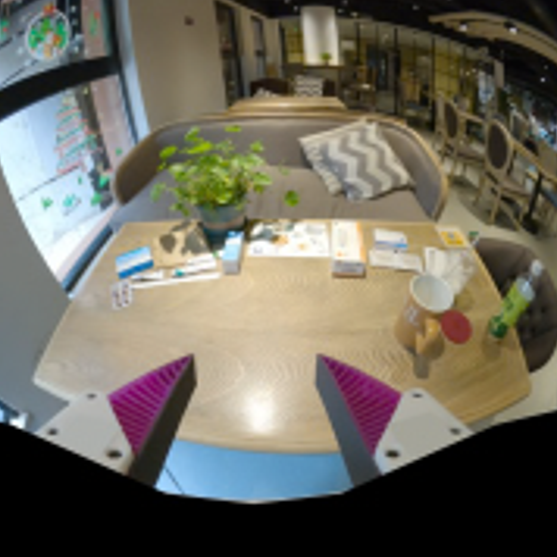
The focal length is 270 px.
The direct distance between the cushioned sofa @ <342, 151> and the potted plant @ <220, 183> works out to 93.4 cm.
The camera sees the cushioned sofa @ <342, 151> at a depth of 128.8 cm.
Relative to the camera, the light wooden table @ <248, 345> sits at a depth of 51.7 cm.
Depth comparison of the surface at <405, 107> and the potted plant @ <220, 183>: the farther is the surface at <405, 107>.
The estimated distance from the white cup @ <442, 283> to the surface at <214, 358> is 45.2 cm.
